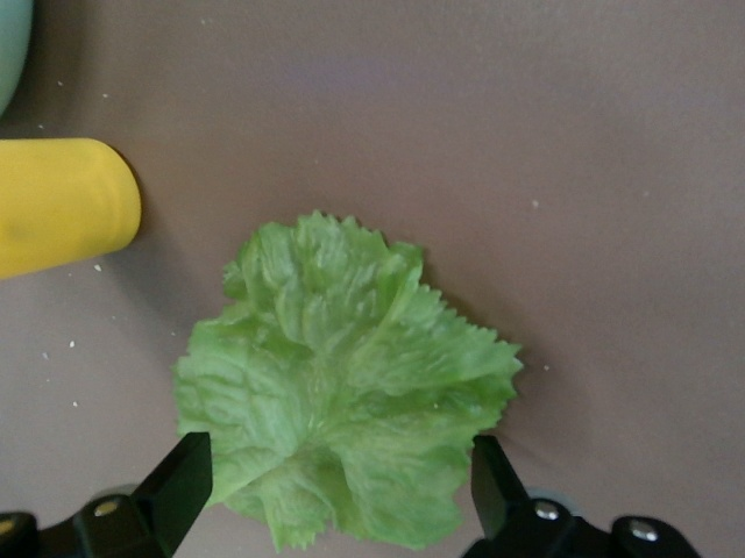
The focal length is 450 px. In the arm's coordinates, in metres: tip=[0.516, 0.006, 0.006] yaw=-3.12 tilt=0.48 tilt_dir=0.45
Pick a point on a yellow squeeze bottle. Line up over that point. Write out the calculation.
Yellow squeeze bottle: pixel (68, 191)
Where the gripper would land: (345, 444)
Gap right in the picture: about -0.100 m
Gap up in the picture: about 0.090 m
Picture right, in the arm's axes = (cos(yaw), sin(yaw)) = (cos(-3.12), sin(-3.12)) = (-1.000, -0.022)
Picture up, in the arm's axes = (-sin(yaw), cos(yaw)) = (0.022, -1.000)
Move = gap right * picture right + gap up * picture up = -0.100 * (-1.000, -0.022) + 0.090 * (0.022, -1.000) = (0.102, -0.088) m
Goal = tip + move = (0.516, 0.006) + (0.102, -0.088) = (0.618, -0.082) m
Distance to move = sqrt(0.102^2 + (-0.088)^2) = 0.135 m
Lined up already (within 0.02 m)? 0.135 >= 0.02, so no
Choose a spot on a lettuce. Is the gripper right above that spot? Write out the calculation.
Lettuce: pixel (342, 392)
Where the gripper would land: (345, 444)
Gap right in the picture: about 0.000 m
Gap up in the picture: about 0.023 m
Picture right, in the arm's axes = (cos(yaw), sin(yaw)) = (cos(-3.12), sin(-3.12)) = (-1.000, -0.022)
Picture up, in the arm's axes = (-sin(yaw), cos(yaw)) = (0.022, -1.000)
Move = gap right * picture right + gap up * picture up = 0.000 * (-1.000, -0.022) + 0.023 * (0.022, -1.000) = (0.001, -0.023) m
Goal = tip + move = (0.516, 0.006) + (0.001, -0.023) = (0.517, -0.017) m
Distance to move = sqrt(0.001^2 + (-0.023)^2) = 0.023 m
Lined up (within 0.02 m)? 0.023 >= 0.02, so no
